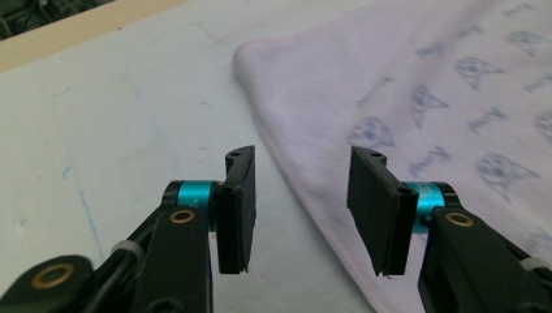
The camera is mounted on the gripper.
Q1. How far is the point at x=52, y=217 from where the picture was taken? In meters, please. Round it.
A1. The estimated depth of the point at x=52, y=217 from the camera is 0.16 meters.

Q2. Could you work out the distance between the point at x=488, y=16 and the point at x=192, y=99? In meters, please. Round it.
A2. A straight line from the point at x=488, y=16 to the point at x=192, y=99 would be 0.24 meters long.

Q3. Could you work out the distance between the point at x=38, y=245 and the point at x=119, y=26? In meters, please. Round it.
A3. The actual distance between the point at x=38, y=245 and the point at x=119, y=26 is close to 0.18 meters.

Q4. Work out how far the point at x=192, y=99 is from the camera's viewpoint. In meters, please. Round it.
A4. Along the camera's viewing axis, the point at x=192, y=99 is 0.19 meters out.

